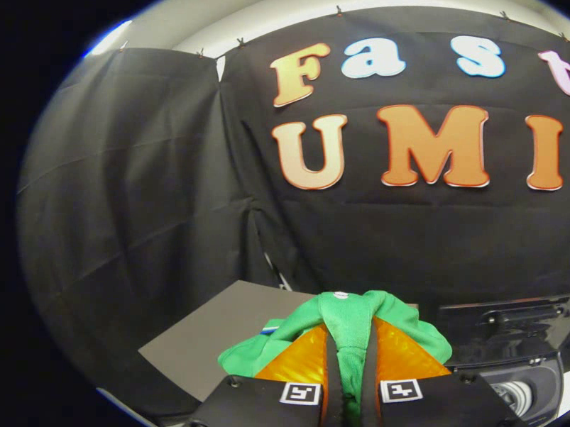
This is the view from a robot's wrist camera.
[INFO] the dark tabletop at pixel <211, 335> camera range: 13 inches
[INFO] foreground pick, the point at <527, 305> vs the point at <265, 157>: the point at <527, 305>
[INFO] the point at <228, 250> z-depth: 42 inches
[INFO] farther of the point at <513, 91> and the point at <263, 274>: the point at <263, 274>
[INFO] estimated 3D distance, the dark tabletop at pixel <211, 335> to the point at <527, 305>: 22 inches
[INFO] the point at <265, 199> depth from viewpoint: 46 inches
[INFO] camera-to-point at <199, 181> distance: 38 inches
